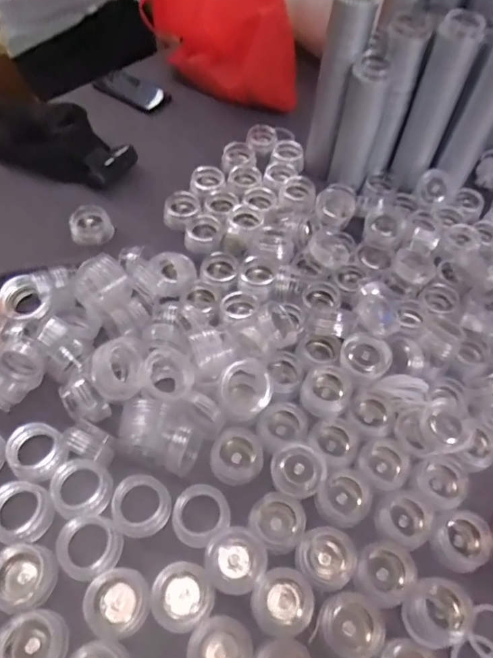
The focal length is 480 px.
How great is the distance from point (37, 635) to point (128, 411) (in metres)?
0.23

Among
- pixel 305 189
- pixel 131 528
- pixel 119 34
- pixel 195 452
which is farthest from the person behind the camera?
pixel 119 34

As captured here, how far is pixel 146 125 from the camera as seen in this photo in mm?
1017

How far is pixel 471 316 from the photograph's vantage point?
0.67m

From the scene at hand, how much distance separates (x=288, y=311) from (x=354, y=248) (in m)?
0.18

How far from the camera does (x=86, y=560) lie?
19.99 inches

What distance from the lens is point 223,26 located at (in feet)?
3.11

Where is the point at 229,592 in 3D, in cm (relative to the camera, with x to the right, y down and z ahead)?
(-1.7, 27.4, 48.9)

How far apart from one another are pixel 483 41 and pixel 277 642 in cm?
87.8

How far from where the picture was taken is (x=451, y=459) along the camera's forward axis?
569 millimetres

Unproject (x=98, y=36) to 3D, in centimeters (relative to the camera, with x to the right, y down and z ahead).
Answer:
(-41.6, -82.4, 139.5)

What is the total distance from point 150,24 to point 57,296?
0.67 m

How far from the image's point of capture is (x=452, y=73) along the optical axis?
2.777 feet

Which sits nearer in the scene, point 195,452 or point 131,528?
point 131,528

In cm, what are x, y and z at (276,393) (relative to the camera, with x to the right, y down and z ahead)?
(3.9, 8.4, 61.6)

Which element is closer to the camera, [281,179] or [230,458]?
[230,458]

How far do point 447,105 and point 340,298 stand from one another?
21.33 inches

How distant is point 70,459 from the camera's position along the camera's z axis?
0.55m

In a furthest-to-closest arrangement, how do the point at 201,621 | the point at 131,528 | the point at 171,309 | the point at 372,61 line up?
the point at 372,61 → the point at 171,309 → the point at 131,528 → the point at 201,621

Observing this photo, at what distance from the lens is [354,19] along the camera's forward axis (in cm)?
70.4

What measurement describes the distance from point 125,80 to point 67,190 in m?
0.44

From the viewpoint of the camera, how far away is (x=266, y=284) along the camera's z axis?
0.69 meters

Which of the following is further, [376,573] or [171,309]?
[171,309]
